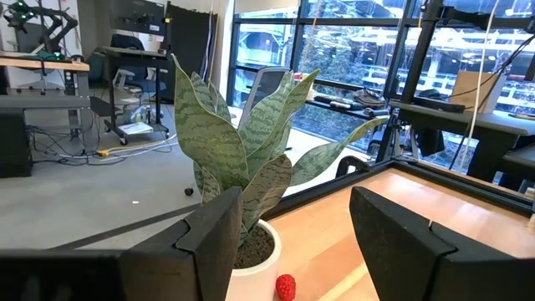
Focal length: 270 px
> Does the end effector have to travel left to line up with the potted plant @ (x=242, y=159)?
Yes.
> Along the tool's pointing axis, how far past the tip is the potted plant @ (x=242, y=159) in m?
0.090 meters.
